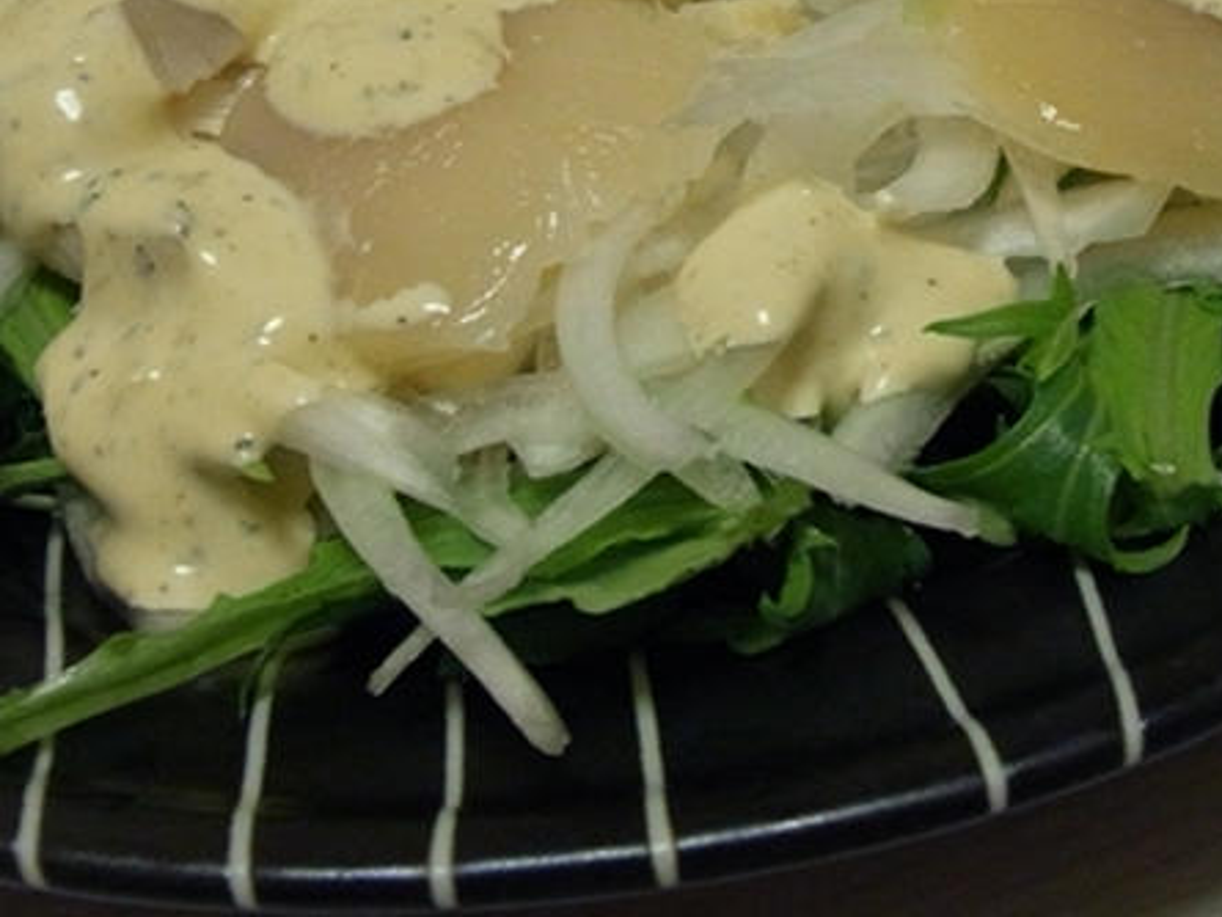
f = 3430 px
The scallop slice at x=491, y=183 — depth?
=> about 0.387 m
